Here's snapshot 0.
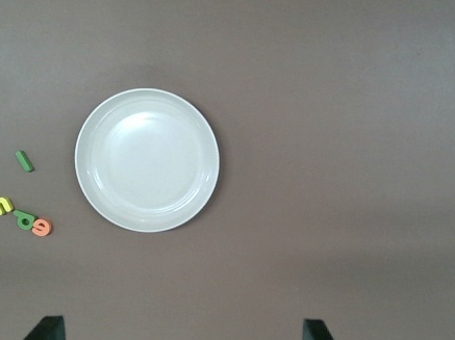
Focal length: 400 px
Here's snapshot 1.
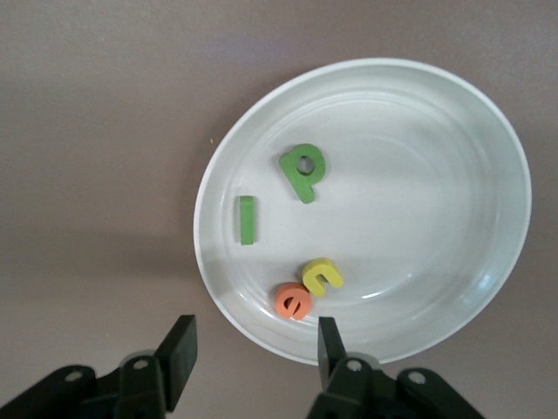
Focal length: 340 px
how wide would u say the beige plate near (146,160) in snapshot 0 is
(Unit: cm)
20.0

